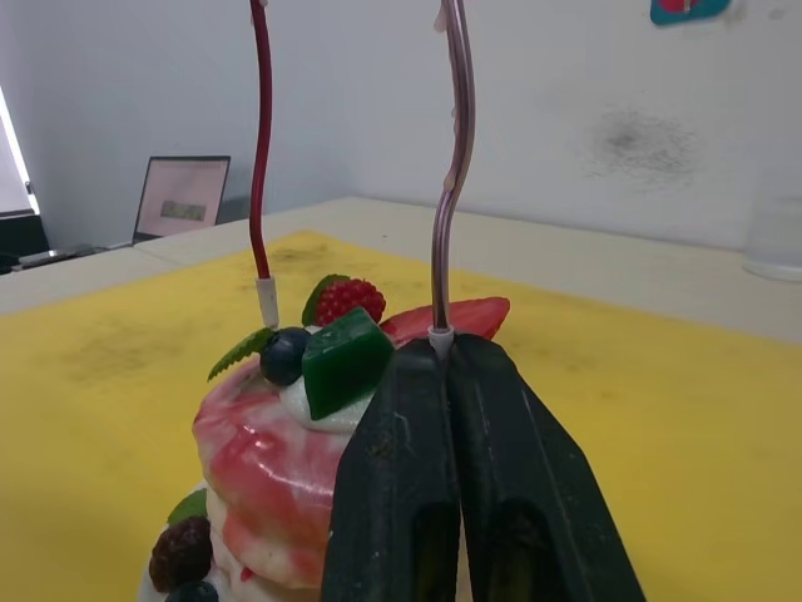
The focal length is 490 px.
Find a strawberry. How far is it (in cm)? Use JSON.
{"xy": [338, 295], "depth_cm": 14.2}
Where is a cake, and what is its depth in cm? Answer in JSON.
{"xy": [273, 427], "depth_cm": 11.8}
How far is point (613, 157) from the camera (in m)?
0.615
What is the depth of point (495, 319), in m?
0.123
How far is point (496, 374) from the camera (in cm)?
7.9
